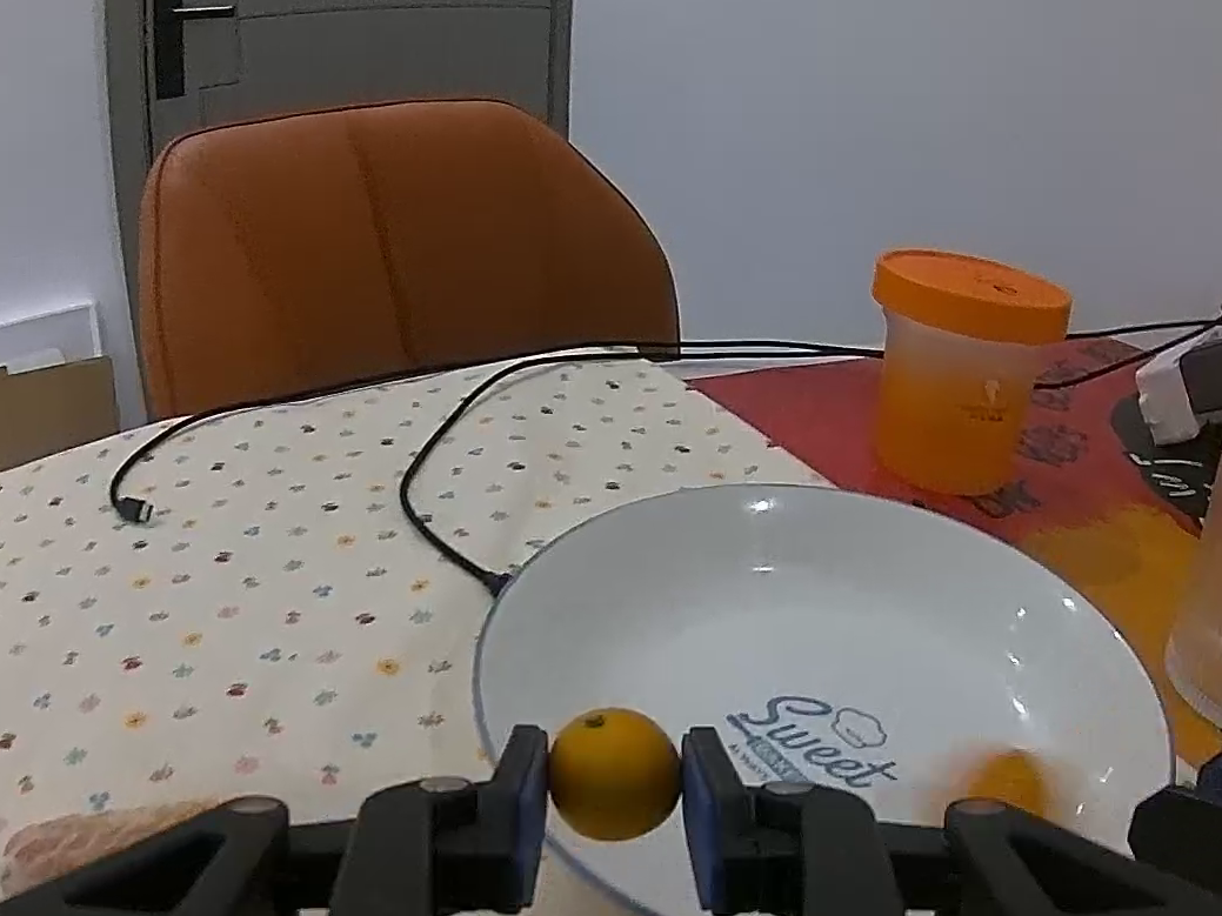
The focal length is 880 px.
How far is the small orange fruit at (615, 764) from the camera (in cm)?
14.7
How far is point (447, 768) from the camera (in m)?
0.253
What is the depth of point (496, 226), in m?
0.692
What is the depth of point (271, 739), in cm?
25.4
